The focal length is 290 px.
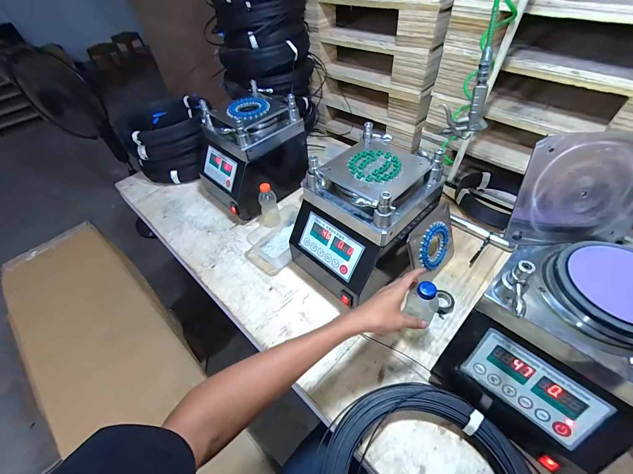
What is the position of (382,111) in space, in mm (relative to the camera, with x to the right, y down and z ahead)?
(266, -510, 1156)

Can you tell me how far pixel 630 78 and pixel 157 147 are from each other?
4.083 feet

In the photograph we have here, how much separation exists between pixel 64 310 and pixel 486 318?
119.5 cm

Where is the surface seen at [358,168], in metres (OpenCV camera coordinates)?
(0.084, -0.136, 0.570)

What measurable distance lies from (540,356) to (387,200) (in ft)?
1.011

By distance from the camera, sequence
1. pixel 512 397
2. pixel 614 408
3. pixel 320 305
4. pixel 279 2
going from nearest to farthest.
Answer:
pixel 614 408, pixel 512 397, pixel 320 305, pixel 279 2

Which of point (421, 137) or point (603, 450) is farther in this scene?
point (421, 137)

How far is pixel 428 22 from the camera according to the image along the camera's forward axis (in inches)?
32.15

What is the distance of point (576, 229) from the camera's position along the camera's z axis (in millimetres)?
451

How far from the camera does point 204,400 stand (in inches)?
12.86

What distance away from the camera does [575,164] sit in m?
0.399

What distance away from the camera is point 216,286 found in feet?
2.430

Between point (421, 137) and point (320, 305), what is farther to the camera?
point (421, 137)

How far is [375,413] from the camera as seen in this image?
48.8 centimetres

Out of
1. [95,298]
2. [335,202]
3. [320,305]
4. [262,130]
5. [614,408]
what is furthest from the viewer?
[95,298]

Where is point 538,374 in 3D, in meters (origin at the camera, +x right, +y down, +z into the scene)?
(0.311, 0.193, 0.399)

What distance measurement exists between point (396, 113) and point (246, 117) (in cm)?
58.0

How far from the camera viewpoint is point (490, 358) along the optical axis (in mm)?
435

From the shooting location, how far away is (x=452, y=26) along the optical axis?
2.542 feet

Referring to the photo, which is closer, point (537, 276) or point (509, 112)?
point (537, 276)

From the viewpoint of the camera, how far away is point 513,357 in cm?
41.7

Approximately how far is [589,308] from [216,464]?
0.672 metres

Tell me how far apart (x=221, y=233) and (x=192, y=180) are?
0.311 metres
